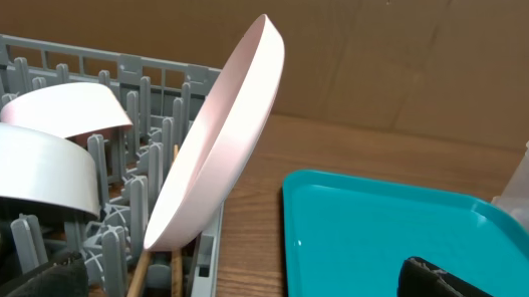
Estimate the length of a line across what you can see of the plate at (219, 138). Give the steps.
Actual size ≈ 14.7 cm
Edge pixels: (166, 250), (276, 29)
Size in pixels = √((276 − 166)² + (250 − 29)²) = 247 px
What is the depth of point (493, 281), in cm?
33.3
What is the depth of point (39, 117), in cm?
26.7
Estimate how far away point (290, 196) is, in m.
0.396
